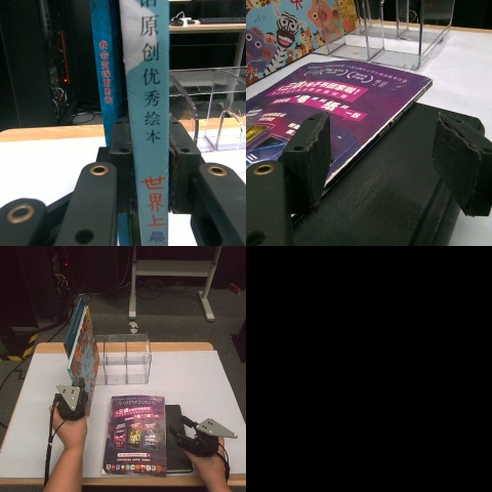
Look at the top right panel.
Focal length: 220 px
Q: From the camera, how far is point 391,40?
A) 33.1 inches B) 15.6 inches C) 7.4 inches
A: B
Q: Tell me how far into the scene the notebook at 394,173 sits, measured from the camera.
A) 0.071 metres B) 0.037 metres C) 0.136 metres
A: C
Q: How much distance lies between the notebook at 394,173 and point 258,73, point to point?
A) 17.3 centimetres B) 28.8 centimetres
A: B
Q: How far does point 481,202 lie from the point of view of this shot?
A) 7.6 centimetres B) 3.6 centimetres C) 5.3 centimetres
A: A
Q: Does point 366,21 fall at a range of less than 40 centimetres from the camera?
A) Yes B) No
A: A
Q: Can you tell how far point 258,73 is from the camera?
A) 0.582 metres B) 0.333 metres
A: B
